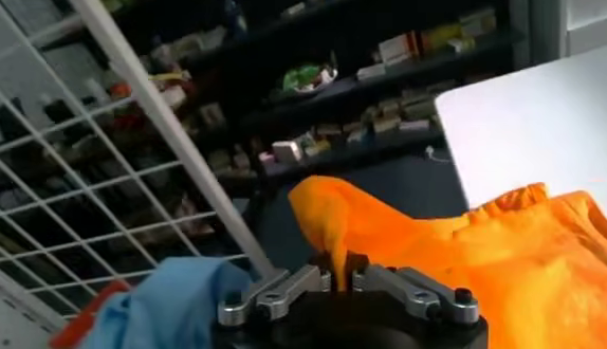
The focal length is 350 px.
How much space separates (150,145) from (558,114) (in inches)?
45.28

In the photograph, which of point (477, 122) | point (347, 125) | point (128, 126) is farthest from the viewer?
point (347, 125)

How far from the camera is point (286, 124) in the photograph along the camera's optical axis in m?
2.06

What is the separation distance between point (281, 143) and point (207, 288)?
172.2 centimetres

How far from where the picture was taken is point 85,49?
201.8 cm

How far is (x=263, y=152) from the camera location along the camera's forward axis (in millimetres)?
2112

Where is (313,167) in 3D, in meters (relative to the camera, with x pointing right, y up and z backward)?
(0.057, 0.038, -1.939)

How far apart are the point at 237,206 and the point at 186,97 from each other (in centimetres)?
77.1

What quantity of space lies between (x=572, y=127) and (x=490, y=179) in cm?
12.2

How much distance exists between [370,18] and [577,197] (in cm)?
153.1

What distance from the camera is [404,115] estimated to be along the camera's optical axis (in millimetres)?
1814

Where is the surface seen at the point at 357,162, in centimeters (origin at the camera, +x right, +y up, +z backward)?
(29.8, 6.6, -190.1)

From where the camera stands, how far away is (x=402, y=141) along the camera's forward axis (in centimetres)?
173.4

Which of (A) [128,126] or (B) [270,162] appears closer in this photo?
(A) [128,126]

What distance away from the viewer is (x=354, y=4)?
63.73 inches

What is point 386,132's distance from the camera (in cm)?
182.3

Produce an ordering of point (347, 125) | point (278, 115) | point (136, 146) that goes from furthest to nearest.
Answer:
point (347, 125) → point (278, 115) → point (136, 146)

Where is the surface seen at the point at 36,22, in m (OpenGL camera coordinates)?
(-1.387, 0.788, -1.867)

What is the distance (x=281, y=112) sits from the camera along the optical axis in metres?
1.73

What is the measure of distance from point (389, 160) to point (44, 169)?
5.223ft

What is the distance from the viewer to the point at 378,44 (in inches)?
66.70

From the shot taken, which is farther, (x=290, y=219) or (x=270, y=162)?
(x=270, y=162)
